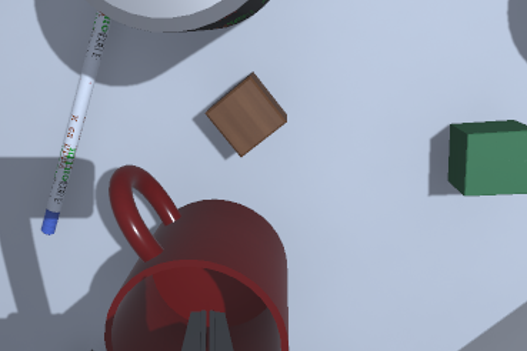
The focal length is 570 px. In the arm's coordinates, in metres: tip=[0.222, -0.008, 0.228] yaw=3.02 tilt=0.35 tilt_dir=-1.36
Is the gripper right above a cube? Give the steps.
Cube: pixel (247, 114)
Where the gripper would land: (242, 186)
Offset right in the image ≈ 0.003 m
Offset up in the image ≈ 0.040 m
Image right, in the arm's axes = (cos(yaw), sin(yaw)) = (cos(3.02), sin(3.02)) = (-0.993, 0.121)
Image up, in the arm's axes = (-sin(yaw), cos(yaw)) = (-0.121, -0.993)
Move = offset right × image right + offset up × image up = 0.003 × (-0.993, 0.121) + 0.040 × (-0.121, -0.993) = (-0.008, -0.039) m
New position = tip + move = (0.222, -0.008) + (-0.008, -0.039) = (0.214, -0.047) m
Length of the move = √((-0.008)² + (-0.039)²) = 0.040 m
Lined up (within 0.02 m)? 0.040 ≥ 0.02, so no
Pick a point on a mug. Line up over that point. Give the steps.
Mug: pixel (179, 291)
Where the gripper would land: (242, 186)
Offset right in the image ≈ -0.032 m
Offset up in the image ≈ -0.059 m
Image right, in the arm's axes = (cos(yaw), sin(yaw)) = (cos(3.02), sin(3.02)) = (-0.993, 0.121)
Image up, in the arm's axes = (-sin(yaw), cos(yaw)) = (-0.121, -0.993)
Move = offset right × image right + offset up × image up = -0.032 × (-0.993, 0.121) + (-0.059) × (-0.121, -0.993) = (0.039, 0.055) m
New position = tip + move = (0.222, -0.008) + (0.039, 0.055) = (0.261, 0.047) m
Length of the move = √(0.039² + 0.055²) = 0.067 m
Already lined up (within 0.02 m)? 0.067 ≥ 0.02, so no
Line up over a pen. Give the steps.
Pen: pixel (76, 121)
Where the gripper would land: (242, 186)
Offset right in the image ≈ -0.083 m
Offset up in the image ≈ 0.032 m
Image right, in the arm's axes = (cos(yaw), sin(yaw)) = (cos(3.02), sin(3.02)) = (-0.993, 0.121)
Image up, in the arm's axes = (-sin(yaw), cos(yaw)) = (-0.121, -0.993)
Move = offset right × image right + offset up × image up = -0.083 × (-0.993, 0.121) + 0.032 × (-0.121, -0.993) = (0.079, -0.042) m
New position = tip + move = (0.222, -0.008) + (0.079, -0.042) = (0.301, -0.050) m
Length of the move = √(0.079² + (-0.042)²) = 0.089 m
Already lined up (within 0.02 m)? 0.089 ≥ 0.02, so no
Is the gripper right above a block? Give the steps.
Block: pixel (492, 157)
Where the gripper would land: (242, 186)
Offset right in the image ≈ 0.106 m
Offset up in the image ≈ 0.024 m
Image right, in the arm's axes = (cos(yaw), sin(yaw)) = (cos(3.02), sin(3.02)) = (-0.993, 0.121)
Image up, in the arm's axes = (-sin(yaw), cos(yaw)) = (-0.121, -0.993)
Move = offset right × image right + offset up × image up = 0.106 × (-0.993, 0.121) + 0.024 × (-0.121, -0.993) = (-0.108, -0.011) m
New position = tip + move = (0.222, -0.008) + (-0.108, -0.011) = (0.114, -0.019) m
Length of the move = √((-0.108)² + (-0.011)²) = 0.109 m
Lined up (within 0.02 m)? 0.109 ≥ 0.02, so no
